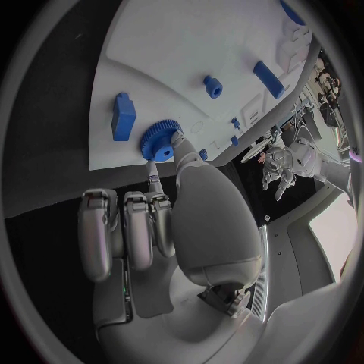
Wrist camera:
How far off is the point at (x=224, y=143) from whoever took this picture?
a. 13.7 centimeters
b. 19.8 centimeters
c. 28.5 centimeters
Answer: c
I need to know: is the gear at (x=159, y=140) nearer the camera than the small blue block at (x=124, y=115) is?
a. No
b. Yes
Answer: a
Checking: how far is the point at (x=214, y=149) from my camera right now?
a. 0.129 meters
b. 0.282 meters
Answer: b
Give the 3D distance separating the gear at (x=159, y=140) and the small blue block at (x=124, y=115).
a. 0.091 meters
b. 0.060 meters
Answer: b
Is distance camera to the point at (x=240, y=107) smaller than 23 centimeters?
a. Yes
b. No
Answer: a
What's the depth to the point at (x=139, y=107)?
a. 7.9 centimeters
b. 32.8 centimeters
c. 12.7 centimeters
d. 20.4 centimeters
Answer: a
